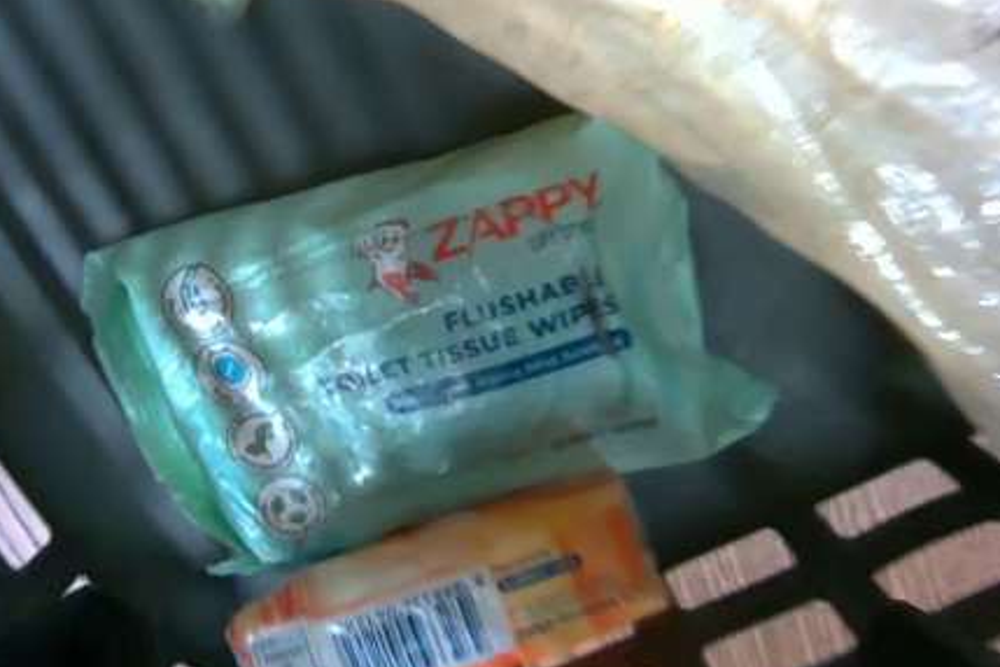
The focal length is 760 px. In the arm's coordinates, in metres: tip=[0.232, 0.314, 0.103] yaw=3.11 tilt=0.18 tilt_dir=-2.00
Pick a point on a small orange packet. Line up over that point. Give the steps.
Small orange packet: at (490, 593)
Where the gripper would land: (471, 446)
Error right in the picture ≈ 0.002 m
Error up in the picture ≈ -0.014 m
Picture right, in the arm's axes = (cos(yaw), sin(yaw)) = (cos(3.11), sin(3.11)) = (-1.000, 0.032)
Picture up, in the arm's axes = (-sin(yaw), cos(yaw)) = (-0.032, -1.000)
Move = error right × picture right + error up × picture up = 0.002 × (-1.000, 0.032) + (-0.014) × (-0.032, -1.000) = (-0.002, 0.014) m
Target = tip + move = (0.232, 0.314) + (-0.002, 0.014) = (0.230, 0.328) m
Length of the move = √((-0.002)² + 0.014²) = 0.014 m
Lined up already (within 0.02 m)? 0.014 < 0.02, so yes
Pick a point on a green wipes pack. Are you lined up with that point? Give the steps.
Green wipes pack: at (397, 343)
Where the gripper would land: (471, 446)
Error right in the picture ≈ -0.015 m
Error up in the picture ≈ 0.022 m
Picture right, in the arm's axes = (cos(yaw), sin(yaw)) = (cos(3.11), sin(3.11)) = (-1.000, 0.032)
Picture up, in the arm's axes = (-sin(yaw), cos(yaw)) = (-0.032, -1.000)
Move = error right × picture right + error up × picture up = -0.015 × (-1.000, 0.032) + 0.022 × (-0.032, -1.000) = (0.014, -0.022) m
Target = tip + move = (0.232, 0.314) + (0.014, -0.022) = (0.246, 0.292) m
Length of the move = √(0.014² + (-0.022)²) = 0.026 m
Lined up (within 0.02 m)? 0.026 ≥ 0.02, so no
